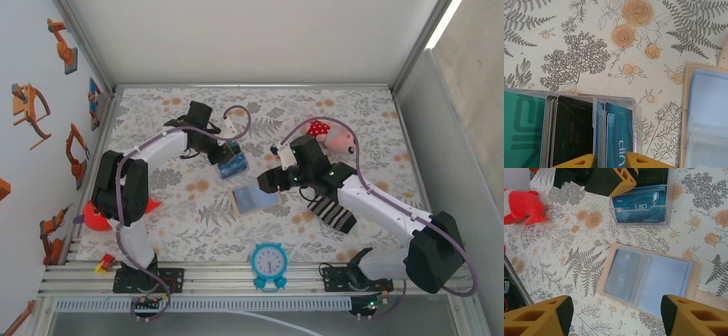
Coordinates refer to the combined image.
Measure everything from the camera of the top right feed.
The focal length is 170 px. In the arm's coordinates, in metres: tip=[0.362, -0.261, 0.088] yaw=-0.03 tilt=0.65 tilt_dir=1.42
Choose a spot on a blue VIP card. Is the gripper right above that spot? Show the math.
Blue VIP card: pixel (620, 142)
Spot straight below the gripper: (607, 154)
Gap right in the image ≈ 0.012 m
Gap up in the image ≈ 0.008 m
Image right, in the arm's axes = (cos(yaw), sin(yaw)) = (cos(-0.03), sin(-0.03)) = (1.000, -0.030)
Image up, in the arm's axes = (-sin(yaw), cos(yaw)) = (0.030, 1.000)
Move = gap right × image right + gap up × image up = 0.012 × (1.000, -0.030) + 0.008 × (0.030, 1.000) = (0.012, 0.008) m
Goal = tip + move = (0.362, -0.261) + (0.012, 0.008) = (0.374, -0.253) m
Length of the move = √(0.012² + 0.008²) = 0.014 m
Lined up (within 0.02 m)? 0.014 < 0.02, so yes
